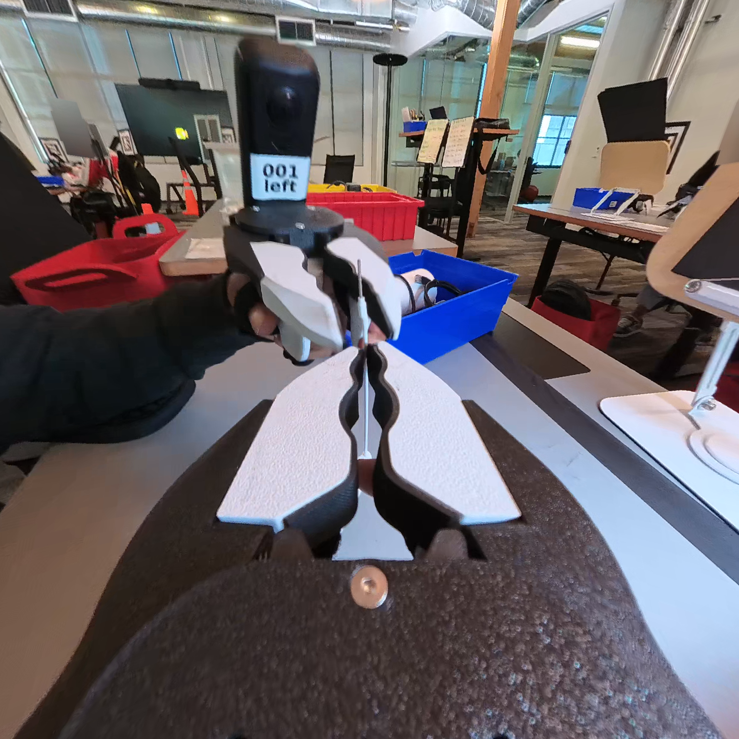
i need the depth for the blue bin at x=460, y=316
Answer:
17.9in
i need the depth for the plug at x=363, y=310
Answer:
5.7in
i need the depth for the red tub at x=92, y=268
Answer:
24.2in
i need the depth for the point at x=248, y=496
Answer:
2.7in
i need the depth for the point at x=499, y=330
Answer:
22.4in
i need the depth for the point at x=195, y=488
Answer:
2.7in
